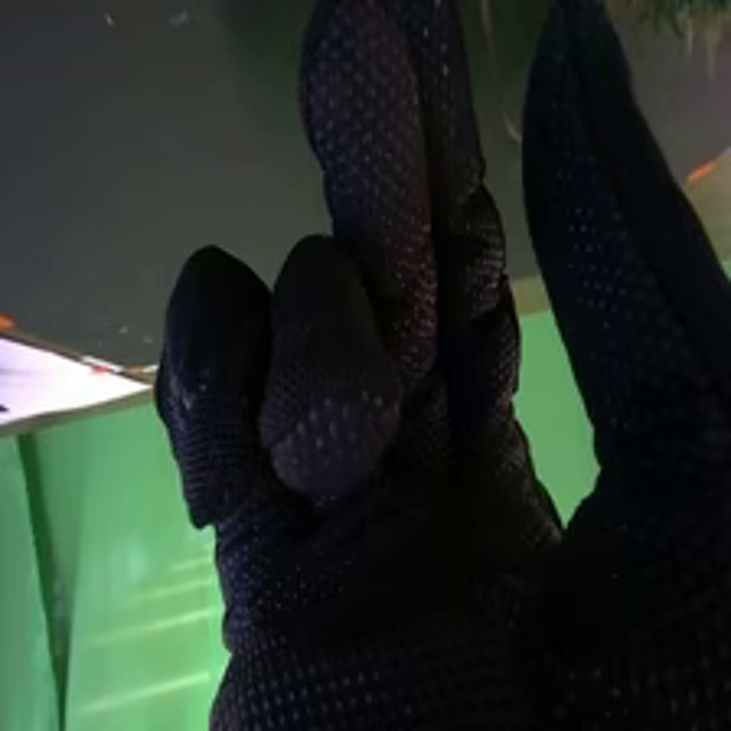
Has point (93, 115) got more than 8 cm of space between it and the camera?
yep
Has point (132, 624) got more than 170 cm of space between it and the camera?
nope
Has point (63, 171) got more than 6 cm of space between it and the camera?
yep
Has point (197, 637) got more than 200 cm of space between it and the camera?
nope
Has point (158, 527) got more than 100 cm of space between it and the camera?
nope
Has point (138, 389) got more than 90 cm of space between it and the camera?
nope
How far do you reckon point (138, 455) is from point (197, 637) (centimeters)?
Estimated: 26.7 cm.
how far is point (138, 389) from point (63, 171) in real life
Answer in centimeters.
Somewhere around 27.7 cm.
